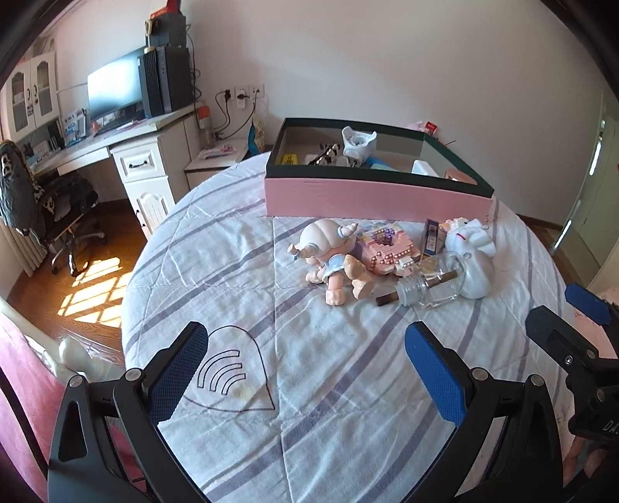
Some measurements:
### How much distance separates the camera from the striped bedspread at 310,387?
12.5 centimeters

### How far from the camera would you say the pink beaded block at 387,248 is?
18.7 centimeters

### Compute the depth of the surface at 359,59 in camera coordinates.
94.8 centimeters

### What's the camera's distance to the white figurine at 470,255?
16.2 centimeters

### Is the surface at 398,267 in excess of 12 centimeters from the lens?
yes

